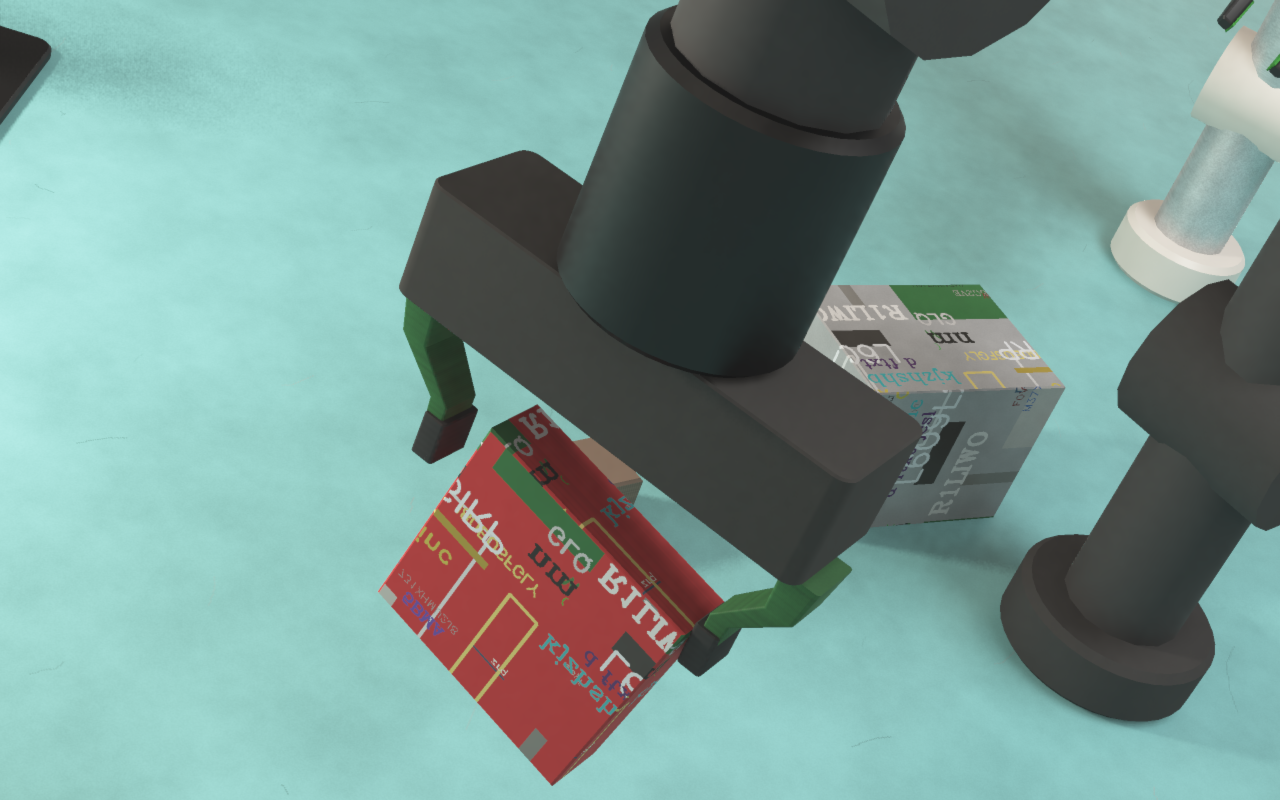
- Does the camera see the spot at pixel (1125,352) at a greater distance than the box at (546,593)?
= Yes
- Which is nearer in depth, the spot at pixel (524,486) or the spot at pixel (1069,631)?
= spot at pixel (524,486)
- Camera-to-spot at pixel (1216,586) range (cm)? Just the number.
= 107.0
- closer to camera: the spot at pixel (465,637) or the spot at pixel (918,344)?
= spot at pixel (465,637)
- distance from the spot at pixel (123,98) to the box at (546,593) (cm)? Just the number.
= 64.6
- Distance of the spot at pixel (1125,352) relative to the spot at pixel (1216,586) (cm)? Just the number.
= 22.5
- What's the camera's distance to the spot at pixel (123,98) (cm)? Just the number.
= 111.9
